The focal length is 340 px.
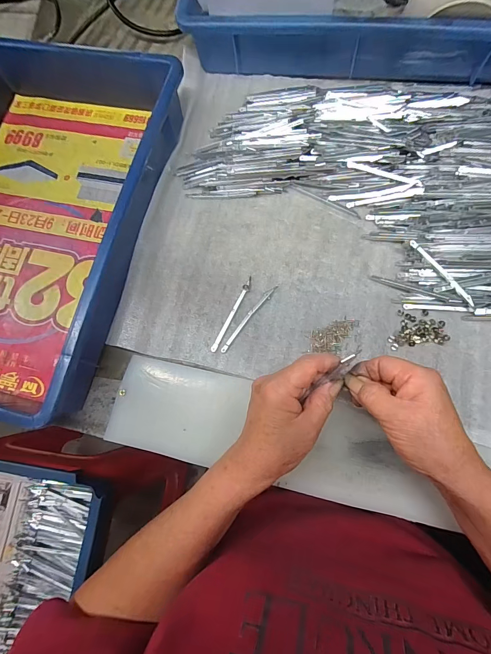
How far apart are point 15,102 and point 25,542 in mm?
596

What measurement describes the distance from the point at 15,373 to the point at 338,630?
38.4cm

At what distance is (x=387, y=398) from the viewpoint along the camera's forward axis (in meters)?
0.254

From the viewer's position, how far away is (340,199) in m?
0.397

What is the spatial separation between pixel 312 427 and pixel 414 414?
7.3cm

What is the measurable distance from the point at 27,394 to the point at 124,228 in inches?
8.35

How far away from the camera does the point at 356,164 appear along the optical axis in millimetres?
380

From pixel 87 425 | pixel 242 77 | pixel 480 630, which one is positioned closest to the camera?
pixel 480 630

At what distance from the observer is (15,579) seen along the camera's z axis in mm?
428

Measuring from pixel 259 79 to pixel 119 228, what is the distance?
293 mm

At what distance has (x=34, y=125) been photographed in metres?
0.458

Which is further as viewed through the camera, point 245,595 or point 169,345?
point 169,345

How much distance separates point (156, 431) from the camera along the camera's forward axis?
343 mm

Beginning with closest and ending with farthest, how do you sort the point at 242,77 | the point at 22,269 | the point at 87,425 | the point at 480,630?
the point at 480,630 < the point at 87,425 < the point at 22,269 < the point at 242,77

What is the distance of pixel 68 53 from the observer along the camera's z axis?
39.5cm

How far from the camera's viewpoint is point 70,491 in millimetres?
458

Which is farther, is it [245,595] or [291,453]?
[291,453]

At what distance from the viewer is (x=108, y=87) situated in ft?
1.397

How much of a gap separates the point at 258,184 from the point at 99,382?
297 mm

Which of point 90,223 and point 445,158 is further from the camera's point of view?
point 90,223

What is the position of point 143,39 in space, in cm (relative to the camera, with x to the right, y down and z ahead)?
(-14.7, -41.5, 48.4)

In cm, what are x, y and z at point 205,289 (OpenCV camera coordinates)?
(-4.6, -4.3, 38.9)

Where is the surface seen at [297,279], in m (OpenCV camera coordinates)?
(0.060, -0.054, 0.382)
